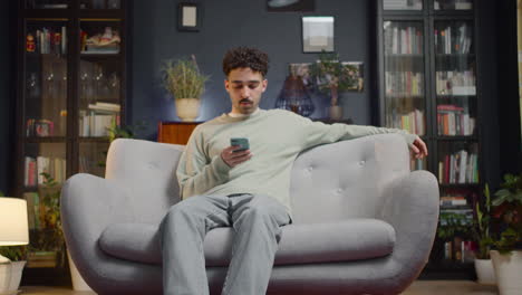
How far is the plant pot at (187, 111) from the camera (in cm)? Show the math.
Edges: (175, 106), (200, 106)
Actual span ~ 19.1 cm
Span in the image = 200 - 175 = 25 px
Focal length ~ 620 px
Distance = focal length * actual span / span in the image = 620 * 19.1 / 25 = 473.7 cm
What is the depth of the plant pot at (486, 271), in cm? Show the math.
Edges: (482, 258), (487, 284)
Actual span ~ 18.6 cm
Span in the image = sqrt((487 - 482)**2 + (284 - 258)**2) = 26 px
Distance = focal length * actual span / span in the image = 620 * 18.6 / 26 = 443.5 cm
